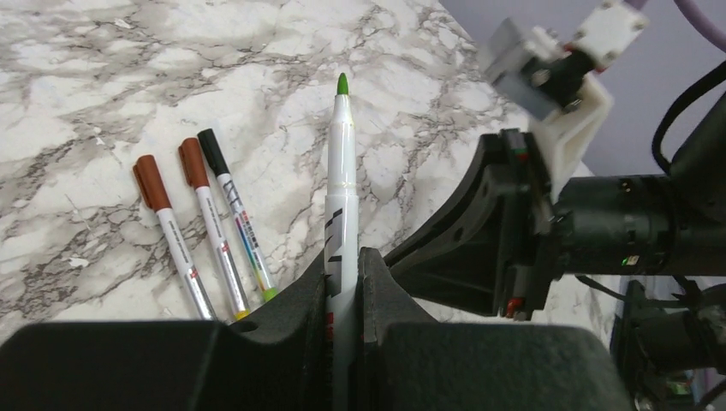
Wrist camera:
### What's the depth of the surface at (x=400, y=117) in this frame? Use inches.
16.9 in

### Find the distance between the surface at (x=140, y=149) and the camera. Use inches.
10.3 in

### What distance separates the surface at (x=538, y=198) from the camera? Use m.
0.171 m

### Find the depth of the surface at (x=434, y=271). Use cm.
23.2 cm

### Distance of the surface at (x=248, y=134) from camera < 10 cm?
no

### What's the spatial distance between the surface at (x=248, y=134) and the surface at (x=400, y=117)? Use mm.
187 mm

